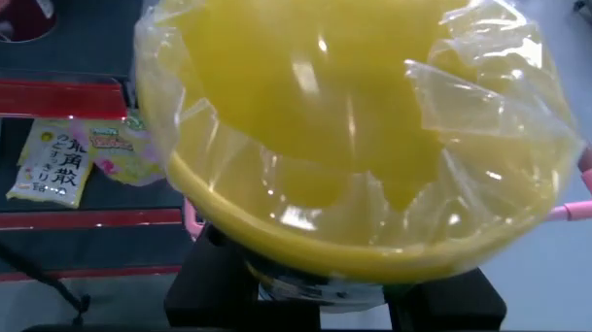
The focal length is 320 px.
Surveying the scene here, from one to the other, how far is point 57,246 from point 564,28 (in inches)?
126.63

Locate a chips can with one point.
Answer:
(359,133)

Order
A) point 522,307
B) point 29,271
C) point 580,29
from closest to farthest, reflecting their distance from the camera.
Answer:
1. point 29,271
2. point 522,307
3. point 580,29

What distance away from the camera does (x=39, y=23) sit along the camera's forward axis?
31.1cm

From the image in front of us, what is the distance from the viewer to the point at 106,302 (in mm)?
1055

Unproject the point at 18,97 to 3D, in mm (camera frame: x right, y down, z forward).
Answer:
(-277, -69, 311)

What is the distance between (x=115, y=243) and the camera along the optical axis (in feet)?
3.28

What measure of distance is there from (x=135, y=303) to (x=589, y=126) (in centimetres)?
261.8

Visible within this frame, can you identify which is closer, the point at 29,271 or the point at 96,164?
the point at 96,164

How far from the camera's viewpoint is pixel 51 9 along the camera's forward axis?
0.32 m

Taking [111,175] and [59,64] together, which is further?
[111,175]

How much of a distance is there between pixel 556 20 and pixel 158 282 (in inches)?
119.10

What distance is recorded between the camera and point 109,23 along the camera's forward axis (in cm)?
34.8

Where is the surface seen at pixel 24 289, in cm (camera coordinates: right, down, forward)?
(-87.6, 39.9, 100.9)

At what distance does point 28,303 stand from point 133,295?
0.31 meters

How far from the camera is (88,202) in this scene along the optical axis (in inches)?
25.95

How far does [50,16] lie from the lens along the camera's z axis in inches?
12.64

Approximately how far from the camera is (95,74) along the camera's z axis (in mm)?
315
